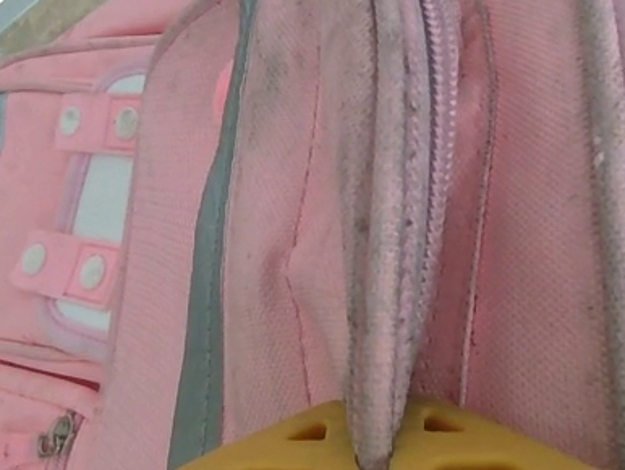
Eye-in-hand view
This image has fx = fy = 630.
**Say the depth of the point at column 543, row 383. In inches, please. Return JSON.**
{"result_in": 3.2}

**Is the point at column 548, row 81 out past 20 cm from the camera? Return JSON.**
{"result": false}

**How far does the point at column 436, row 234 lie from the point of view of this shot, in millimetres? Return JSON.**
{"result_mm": 81}

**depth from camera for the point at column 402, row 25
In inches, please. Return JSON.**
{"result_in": 3.2}

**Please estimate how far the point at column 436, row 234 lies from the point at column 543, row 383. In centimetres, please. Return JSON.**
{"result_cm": 2.4}

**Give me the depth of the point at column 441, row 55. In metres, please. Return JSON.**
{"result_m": 0.082}

